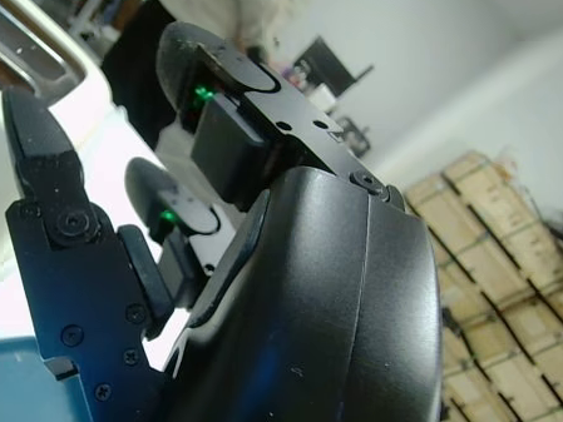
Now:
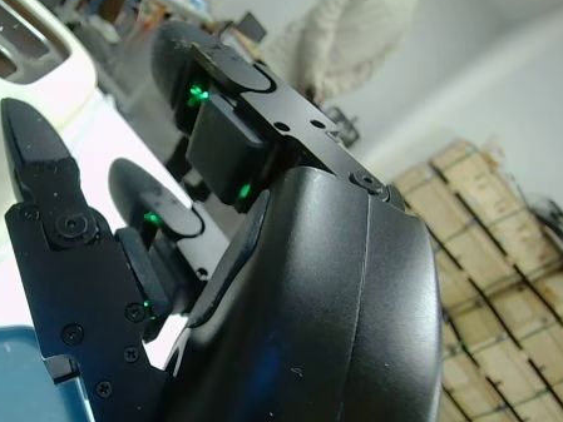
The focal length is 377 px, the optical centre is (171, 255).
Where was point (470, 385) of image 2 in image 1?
[482, 400]
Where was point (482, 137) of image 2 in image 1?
[495, 149]
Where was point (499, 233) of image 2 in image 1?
[513, 247]
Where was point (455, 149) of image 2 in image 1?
[468, 161]
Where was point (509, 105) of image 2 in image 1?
[522, 117]
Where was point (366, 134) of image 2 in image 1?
[377, 144]
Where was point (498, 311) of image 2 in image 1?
[511, 325]
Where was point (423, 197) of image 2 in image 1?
[434, 208]
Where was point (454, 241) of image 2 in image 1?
[467, 253]
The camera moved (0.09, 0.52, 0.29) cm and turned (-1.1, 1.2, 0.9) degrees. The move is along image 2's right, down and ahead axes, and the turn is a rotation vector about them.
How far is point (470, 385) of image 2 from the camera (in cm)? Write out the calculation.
In image 1: (482, 400)
Lens distortion: small
With the camera's turn undone = (482, 400) rotated by (1.1, -1.2, -0.9) degrees = (469, 385)
Parallax in x = 469 − 470 = -1 px, too small to triangulate
Depth ≈ 280.9 cm
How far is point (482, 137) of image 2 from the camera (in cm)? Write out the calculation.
In image 1: (495, 149)
Lens distortion: small
With the camera's turn undone = (495, 149) rotated by (1.1, -1.2, -0.9) degrees = (482, 138)
Parallax in y = 138 − 137 = 1 px, too small to triangulate
Depth ≈ 283.7 cm
